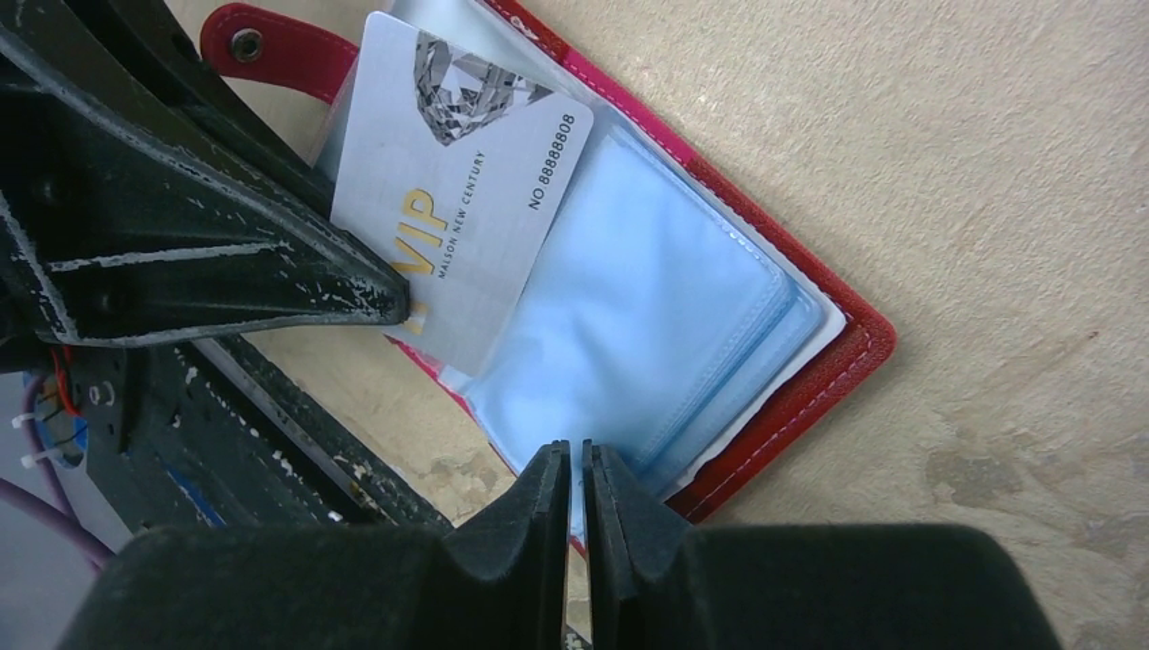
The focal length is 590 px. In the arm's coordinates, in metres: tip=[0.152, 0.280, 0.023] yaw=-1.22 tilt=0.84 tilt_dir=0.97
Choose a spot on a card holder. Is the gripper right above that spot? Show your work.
Card holder: pixel (855, 352)
Spot straight below the gripper: (586, 433)
Gap right in the picture ≈ 0.062 m
Gap up in the picture ≈ 0.026 m
Picture right, in the arm's axes = (cos(yaw), sin(yaw)) = (cos(-1.22), sin(-1.22)) = (0.344, -0.939)
Picture up, in the arm's axes = (-sin(yaw), cos(yaw)) = (0.939, 0.344)
Move = gap right · picture right + gap up · picture up = 0.062 · (0.344, -0.939) + 0.026 · (0.939, 0.344) = (0.046, -0.049) m
Target = tip + move = (0.152, 0.280) + (0.046, -0.049) = (0.198, 0.231) m
Distance to move = √(0.046² + (-0.049)²) = 0.067 m
Lined up (within 0.02 m)? 0.067 ≥ 0.02, so no
